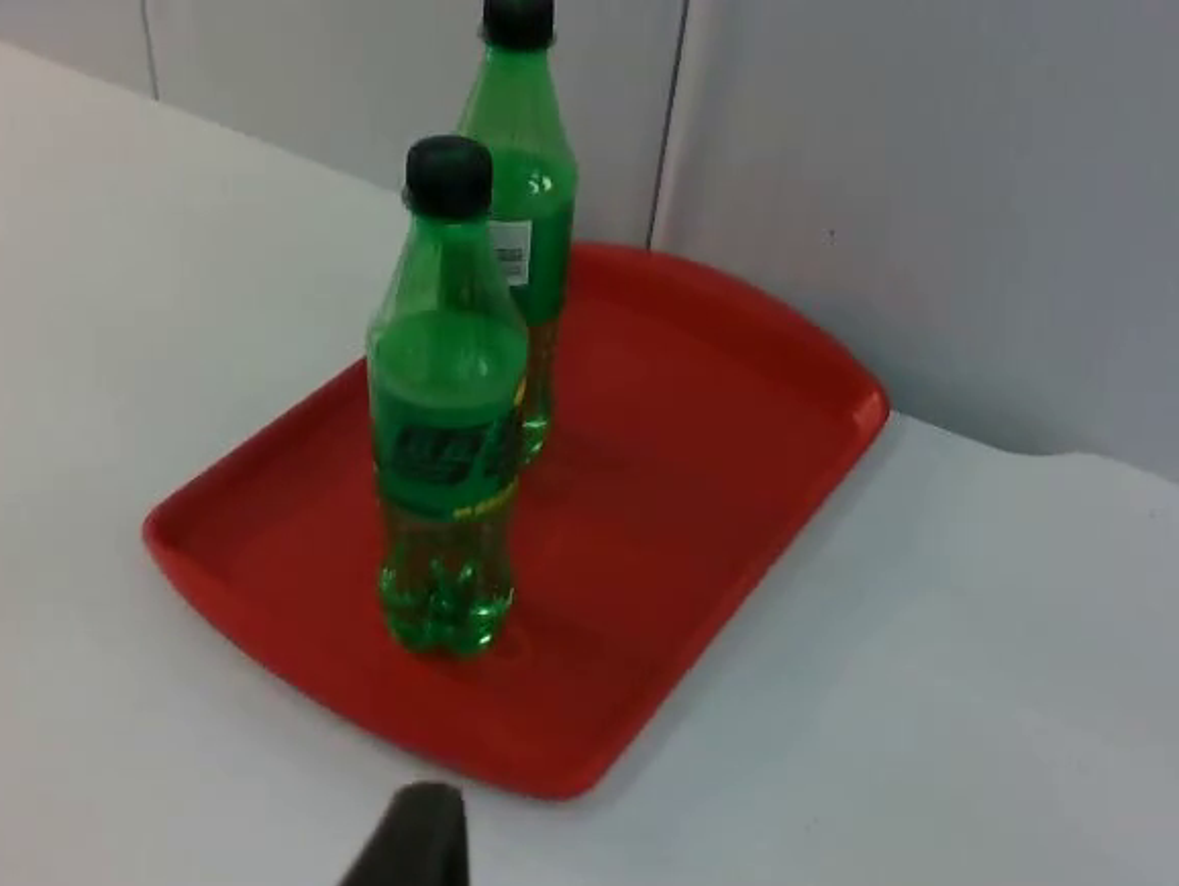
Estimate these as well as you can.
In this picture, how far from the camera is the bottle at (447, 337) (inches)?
17.5 inches
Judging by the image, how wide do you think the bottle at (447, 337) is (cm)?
5.7 centimetres
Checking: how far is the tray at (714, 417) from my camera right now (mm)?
689 millimetres
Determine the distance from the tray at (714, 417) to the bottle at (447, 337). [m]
0.278 metres
